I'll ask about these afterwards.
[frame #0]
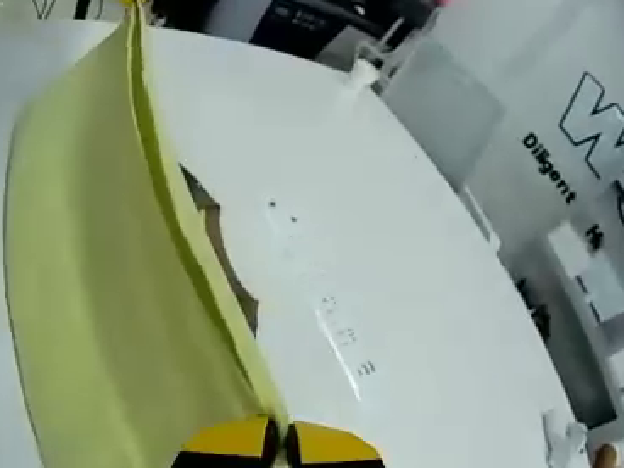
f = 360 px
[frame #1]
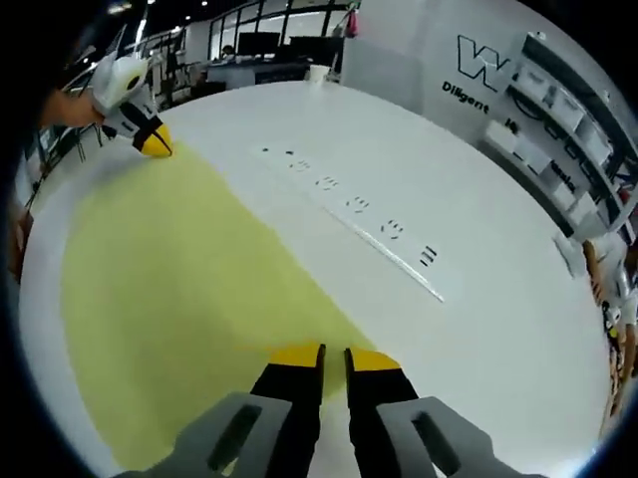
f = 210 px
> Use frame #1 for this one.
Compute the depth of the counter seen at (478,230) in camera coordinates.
Its depth is about 23 cm.
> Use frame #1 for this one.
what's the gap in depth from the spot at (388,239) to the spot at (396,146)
The gap is 14 cm.
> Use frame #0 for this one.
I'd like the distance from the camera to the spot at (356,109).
Its depth is about 82 cm.
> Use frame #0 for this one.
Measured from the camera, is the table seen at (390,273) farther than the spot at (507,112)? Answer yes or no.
No.
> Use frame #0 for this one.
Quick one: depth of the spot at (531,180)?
I'd estimate 206 cm.
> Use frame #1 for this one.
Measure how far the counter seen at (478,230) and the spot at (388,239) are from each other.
Somewhere around 15 cm.
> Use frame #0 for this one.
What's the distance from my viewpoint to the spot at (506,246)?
Around 222 cm.
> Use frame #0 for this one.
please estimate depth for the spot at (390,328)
Approximately 43 cm.
